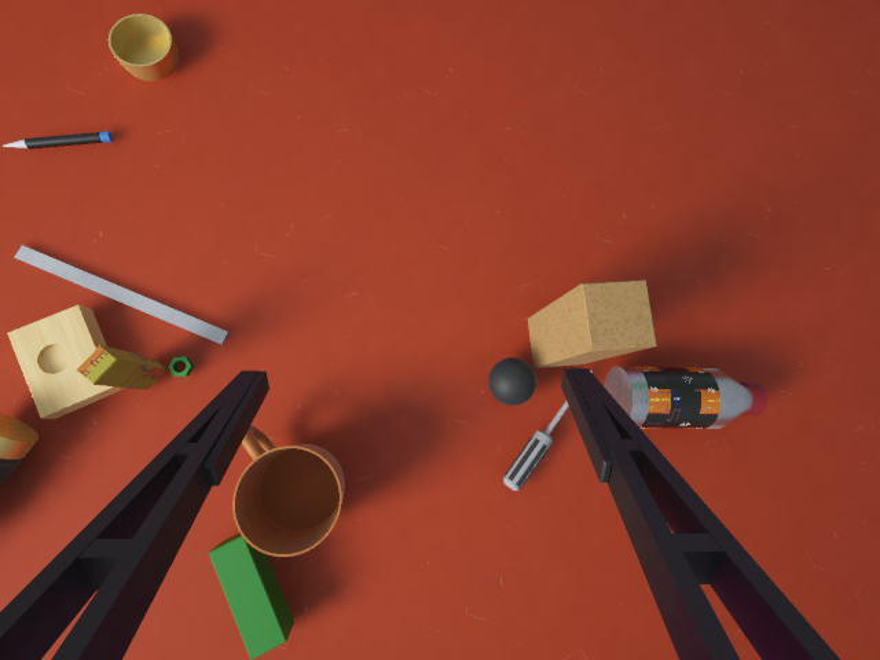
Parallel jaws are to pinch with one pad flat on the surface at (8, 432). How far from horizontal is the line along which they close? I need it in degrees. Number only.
1

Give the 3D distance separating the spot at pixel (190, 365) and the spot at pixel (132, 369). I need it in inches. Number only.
2

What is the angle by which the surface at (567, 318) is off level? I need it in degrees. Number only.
90

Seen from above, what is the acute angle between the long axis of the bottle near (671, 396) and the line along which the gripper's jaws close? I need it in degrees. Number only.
1

